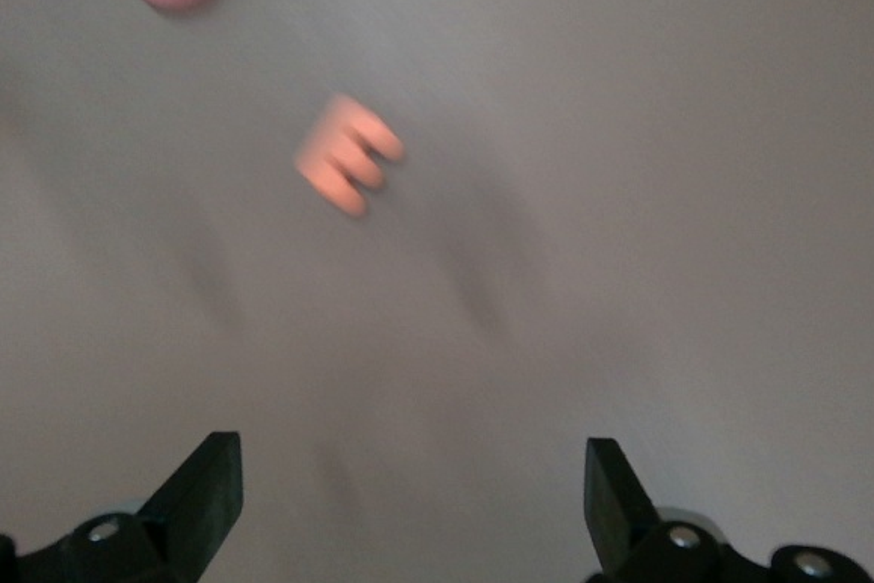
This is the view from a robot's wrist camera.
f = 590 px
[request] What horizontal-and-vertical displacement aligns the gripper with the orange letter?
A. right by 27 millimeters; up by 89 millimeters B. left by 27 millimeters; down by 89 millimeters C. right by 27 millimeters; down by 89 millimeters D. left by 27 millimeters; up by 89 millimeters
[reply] D.
